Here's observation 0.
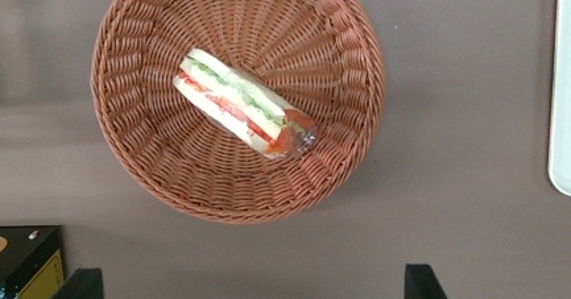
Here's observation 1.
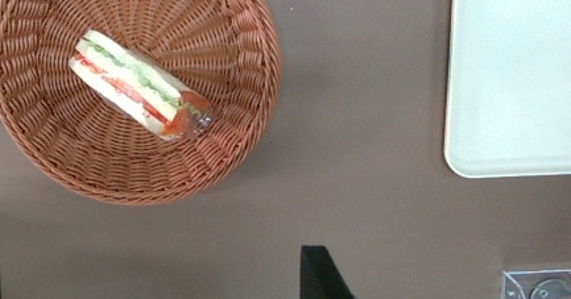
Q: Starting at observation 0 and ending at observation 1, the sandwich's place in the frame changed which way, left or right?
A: left
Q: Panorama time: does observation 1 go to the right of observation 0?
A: yes
